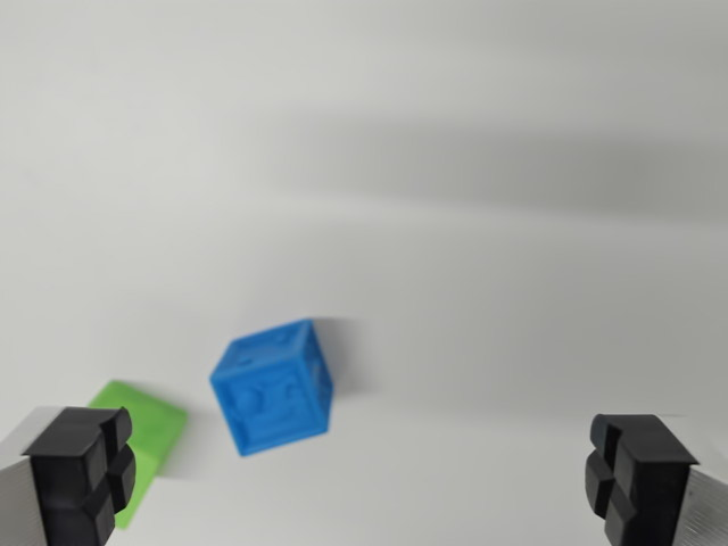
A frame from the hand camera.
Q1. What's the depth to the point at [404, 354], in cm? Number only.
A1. 37

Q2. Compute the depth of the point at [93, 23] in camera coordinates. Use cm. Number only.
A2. 32

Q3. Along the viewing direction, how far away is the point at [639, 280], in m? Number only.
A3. 0.36

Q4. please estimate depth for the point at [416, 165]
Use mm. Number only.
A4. 343

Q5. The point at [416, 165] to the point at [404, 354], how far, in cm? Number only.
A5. 12

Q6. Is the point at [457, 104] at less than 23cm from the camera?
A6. no

